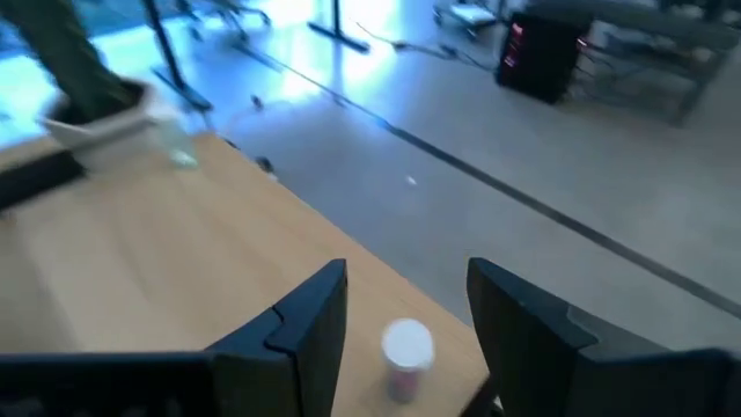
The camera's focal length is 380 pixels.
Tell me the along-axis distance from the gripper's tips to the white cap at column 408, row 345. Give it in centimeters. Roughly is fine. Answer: 6
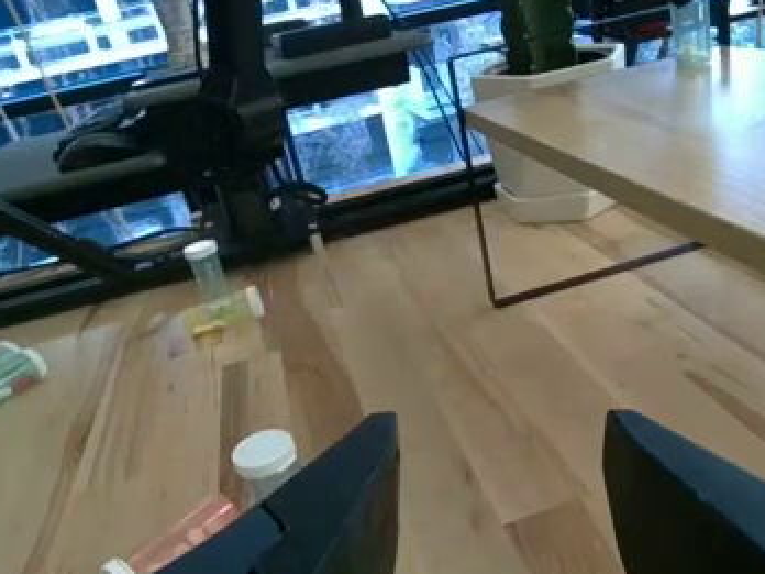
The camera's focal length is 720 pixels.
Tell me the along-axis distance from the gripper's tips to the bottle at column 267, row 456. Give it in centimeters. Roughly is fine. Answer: 16
